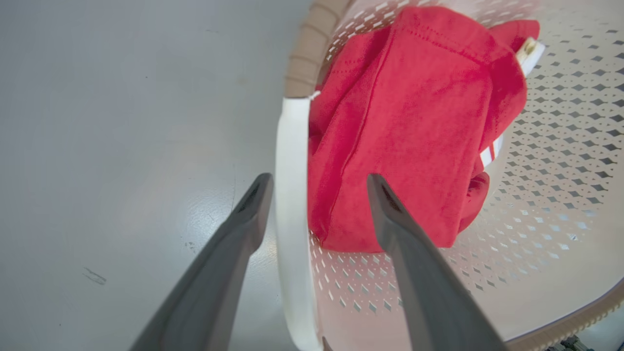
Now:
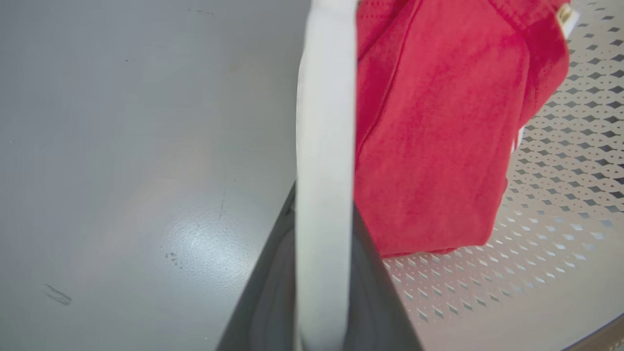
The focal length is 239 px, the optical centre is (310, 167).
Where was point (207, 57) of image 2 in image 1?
[226, 79]
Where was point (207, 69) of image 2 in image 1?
[227, 90]
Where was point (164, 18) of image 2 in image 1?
[190, 46]
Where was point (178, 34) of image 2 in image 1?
[202, 60]
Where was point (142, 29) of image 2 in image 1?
[172, 56]
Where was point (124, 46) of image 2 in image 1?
[157, 71]
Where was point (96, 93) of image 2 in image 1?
[135, 111]
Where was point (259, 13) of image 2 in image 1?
[271, 40]
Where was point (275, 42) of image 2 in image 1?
[284, 65]
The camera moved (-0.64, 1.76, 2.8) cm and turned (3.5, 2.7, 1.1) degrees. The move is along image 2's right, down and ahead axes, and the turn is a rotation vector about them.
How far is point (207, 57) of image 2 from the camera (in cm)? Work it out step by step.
Same point in image 1: (226, 79)
Lens distortion: small
Corrected for the turn = (226, 79) rotated by (-3.5, -2.7, -1.1) degrees = (213, 96)
Disparity in y = 96 − 57 = 39 px
Pixels from centre = 96 − 167 = -71 px
Depth = (focal length × move down − pixels from centre × move ahead) ÷ disparity = (239 × 1.76 − (-71) × 2.8) ÷ 39 = (420.64 − (-198.8)) ÷ 39 = 619.44 ÷ 39 = 15.9 cm
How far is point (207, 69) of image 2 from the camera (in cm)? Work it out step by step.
Same point in image 1: (227, 90)
Lens distortion: small
Corrected for the turn = (227, 90) rotated by (-3.5, -2.7, -1.1) degrees = (214, 106)
Disparity in y = 106 − 69 = 37 px
Pixels from centre = 106 − 167 = -61 px
Depth = (focal length × move down − pixels from centre × move ahead) ÷ disparity = (239 × 1.76 − (-61) × 2.8) ÷ 37 = (420.64 − (-170.8)) ÷ 37 = 591.44 ÷ 37 = 16.0 cm
